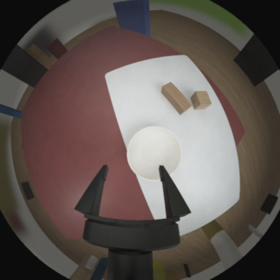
Work out how far the block at pixel <175, 98> is from the camera's viewpoint.
A) 234mm
B) 388mm
Answer:
A
does the surface at <214, 149> sit closer to the lens than the surface at <79, 85> does
A) Yes
B) No
Answer:
A
i need the depth for the cube at pixel <200, 100>
A) 155mm
B) 111mm
C) 218mm
D) 79mm
Answer:
C
Any idea how far the bowl at pixel <154, 152> is from the block at pixel <175, 98>?
A) 160mm
B) 69mm
C) 105mm
Answer:
A
Is the bowl at pixel <154, 152> nearer than 500mm to the camera or not?
A) Yes
B) No
Answer:
A
